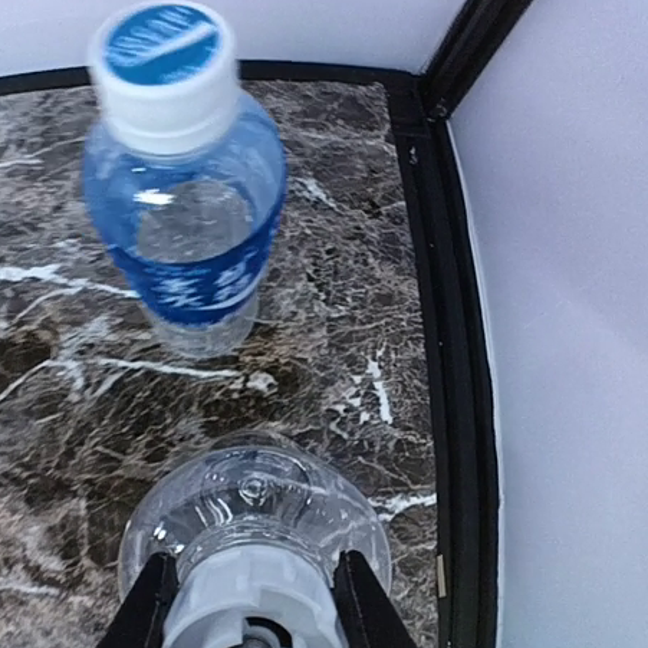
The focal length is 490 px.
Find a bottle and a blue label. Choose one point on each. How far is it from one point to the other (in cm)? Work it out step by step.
Bottle: at (184, 153), depth ≈ 10.5 cm
Blue label: at (161, 45), depth ≈ 8.7 cm
Offset across the image ≈ 1.8 cm
Depth offset = 10.5 - 8.7 = 1.8 cm
Total distance = √(offset across the image² + depth offset²) = √(1.8² + 1.8²) = 2.5 cm
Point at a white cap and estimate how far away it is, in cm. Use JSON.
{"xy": [164, 76], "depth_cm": 8.6}
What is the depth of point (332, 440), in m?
0.279
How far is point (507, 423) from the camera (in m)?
0.311
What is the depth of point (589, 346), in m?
0.234
